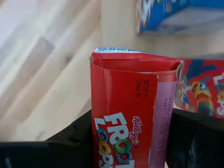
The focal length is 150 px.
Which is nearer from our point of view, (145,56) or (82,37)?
(145,56)

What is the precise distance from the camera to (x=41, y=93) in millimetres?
346

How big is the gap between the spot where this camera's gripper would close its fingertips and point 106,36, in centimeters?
13.5

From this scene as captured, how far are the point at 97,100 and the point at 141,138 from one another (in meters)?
0.026

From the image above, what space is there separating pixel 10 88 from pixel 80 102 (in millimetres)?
160

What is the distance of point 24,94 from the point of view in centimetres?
33.9

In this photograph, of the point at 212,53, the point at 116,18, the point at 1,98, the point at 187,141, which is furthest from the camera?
the point at 1,98

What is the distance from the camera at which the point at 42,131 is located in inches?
14.04

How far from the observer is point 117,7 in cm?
20.7

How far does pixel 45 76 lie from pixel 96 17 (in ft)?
0.588

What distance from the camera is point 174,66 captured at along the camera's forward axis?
0.066 m

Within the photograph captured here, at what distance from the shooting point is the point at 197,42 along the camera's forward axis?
23.3 centimetres

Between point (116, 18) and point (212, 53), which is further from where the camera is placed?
point (212, 53)

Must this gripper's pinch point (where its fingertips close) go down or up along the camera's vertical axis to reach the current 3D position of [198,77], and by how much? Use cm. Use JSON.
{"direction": "up", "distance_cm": 2.9}

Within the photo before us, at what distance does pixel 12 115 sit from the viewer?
339 mm

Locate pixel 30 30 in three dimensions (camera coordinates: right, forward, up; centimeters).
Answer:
(-17.5, 32.4, 11.6)

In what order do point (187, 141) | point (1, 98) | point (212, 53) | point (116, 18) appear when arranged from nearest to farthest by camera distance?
point (187, 141) → point (116, 18) → point (212, 53) → point (1, 98)

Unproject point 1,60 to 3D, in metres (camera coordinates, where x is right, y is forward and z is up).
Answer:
(-0.239, 0.320, 0.051)

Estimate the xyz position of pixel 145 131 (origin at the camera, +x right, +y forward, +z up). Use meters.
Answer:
(0.015, 0.067, -0.021)

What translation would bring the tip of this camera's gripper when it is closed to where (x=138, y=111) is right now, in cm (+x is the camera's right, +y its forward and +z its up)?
(0.2, -4.5, 0.8)

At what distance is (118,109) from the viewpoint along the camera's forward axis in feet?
0.211

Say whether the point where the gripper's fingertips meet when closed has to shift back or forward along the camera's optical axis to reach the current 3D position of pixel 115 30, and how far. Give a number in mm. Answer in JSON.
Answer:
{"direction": "forward", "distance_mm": 102}

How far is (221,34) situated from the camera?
9.35 inches

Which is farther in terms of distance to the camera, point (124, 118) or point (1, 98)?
point (1, 98)

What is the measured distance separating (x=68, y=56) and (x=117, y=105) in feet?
1.018

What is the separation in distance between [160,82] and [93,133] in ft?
0.129
